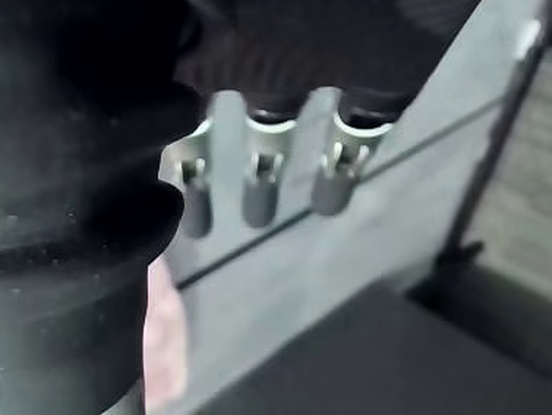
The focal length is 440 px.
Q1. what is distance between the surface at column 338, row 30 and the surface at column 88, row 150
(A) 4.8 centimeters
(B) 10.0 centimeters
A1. A

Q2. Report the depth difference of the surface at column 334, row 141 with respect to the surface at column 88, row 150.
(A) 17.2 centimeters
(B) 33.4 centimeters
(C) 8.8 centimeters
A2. C

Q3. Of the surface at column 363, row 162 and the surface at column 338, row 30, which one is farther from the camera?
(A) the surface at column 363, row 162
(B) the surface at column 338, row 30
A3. A

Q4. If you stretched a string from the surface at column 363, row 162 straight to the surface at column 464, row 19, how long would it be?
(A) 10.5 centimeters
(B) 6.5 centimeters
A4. B

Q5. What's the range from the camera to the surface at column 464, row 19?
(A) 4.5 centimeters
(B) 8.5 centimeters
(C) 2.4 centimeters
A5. B

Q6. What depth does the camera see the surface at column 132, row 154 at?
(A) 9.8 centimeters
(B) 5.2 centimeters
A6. B

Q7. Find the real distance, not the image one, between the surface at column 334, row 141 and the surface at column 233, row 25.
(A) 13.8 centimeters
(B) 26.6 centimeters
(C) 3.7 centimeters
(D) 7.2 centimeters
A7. D

